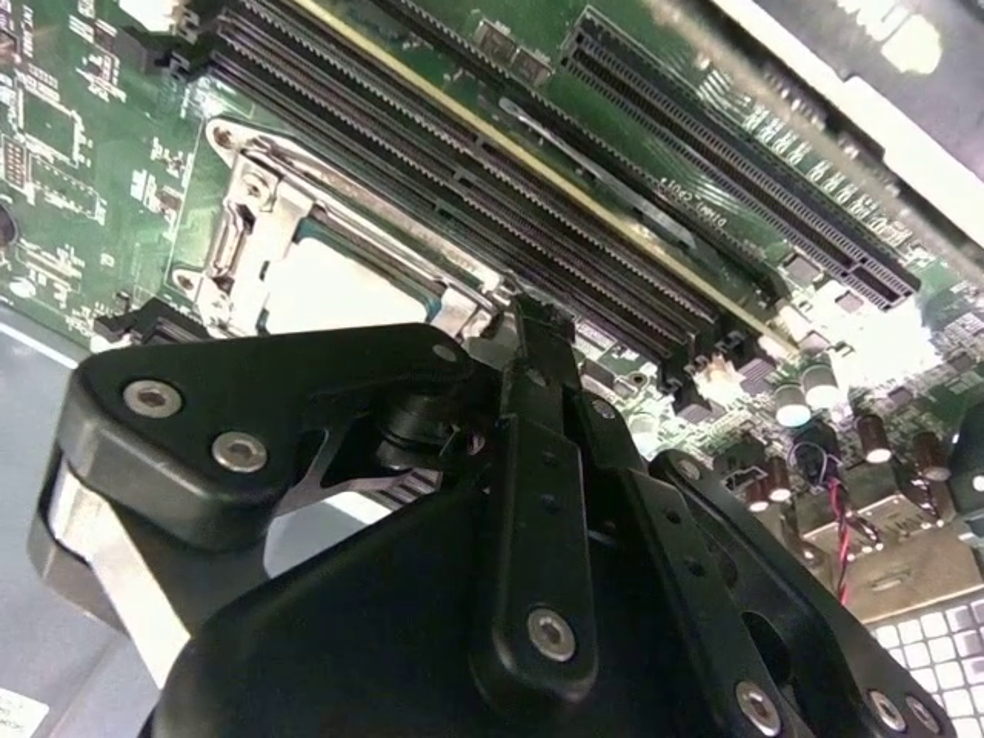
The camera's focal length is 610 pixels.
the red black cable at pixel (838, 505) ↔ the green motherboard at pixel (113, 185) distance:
21.5 centimetres
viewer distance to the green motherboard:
17.0 centimetres
